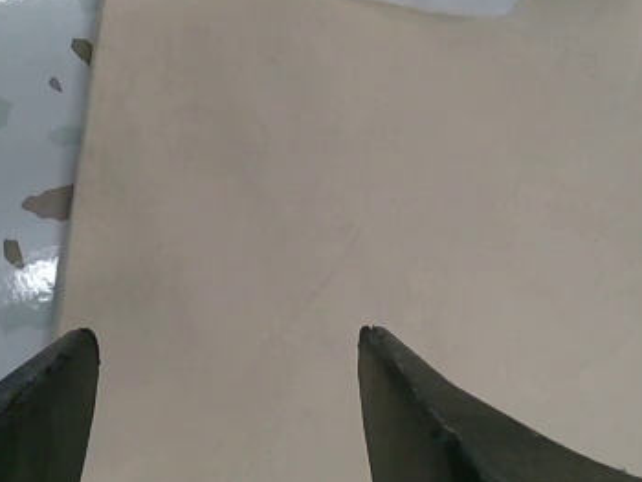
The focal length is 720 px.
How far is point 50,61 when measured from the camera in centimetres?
22.0

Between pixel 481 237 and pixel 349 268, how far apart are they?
0.224 ft

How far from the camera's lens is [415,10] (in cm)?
27.8

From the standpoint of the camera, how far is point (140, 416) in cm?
25.9

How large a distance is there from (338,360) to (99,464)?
0.102 metres

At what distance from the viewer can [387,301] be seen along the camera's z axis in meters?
0.304

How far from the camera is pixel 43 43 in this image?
0.217 m

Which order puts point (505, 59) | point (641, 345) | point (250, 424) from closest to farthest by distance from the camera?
point (250, 424) → point (505, 59) → point (641, 345)

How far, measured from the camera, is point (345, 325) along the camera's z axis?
29.6cm

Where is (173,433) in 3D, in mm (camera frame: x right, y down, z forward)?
(-56, 72, 267)

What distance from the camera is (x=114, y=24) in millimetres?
223

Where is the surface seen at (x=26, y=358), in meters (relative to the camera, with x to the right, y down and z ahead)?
(-0.100, 0.040, 0.238)

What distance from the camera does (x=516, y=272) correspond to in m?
0.337

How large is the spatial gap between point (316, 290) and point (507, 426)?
0.191 m

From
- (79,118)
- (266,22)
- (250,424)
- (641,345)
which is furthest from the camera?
(641,345)

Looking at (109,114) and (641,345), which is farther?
(641,345)

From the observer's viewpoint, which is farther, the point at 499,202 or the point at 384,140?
the point at 499,202

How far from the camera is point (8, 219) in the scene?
225mm

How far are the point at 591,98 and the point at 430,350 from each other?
0.453ft

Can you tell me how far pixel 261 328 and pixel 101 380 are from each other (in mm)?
63

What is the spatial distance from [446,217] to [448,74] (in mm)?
60

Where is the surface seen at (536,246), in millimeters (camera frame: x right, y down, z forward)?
(99, 2, 340)

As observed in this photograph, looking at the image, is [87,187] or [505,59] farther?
[505,59]
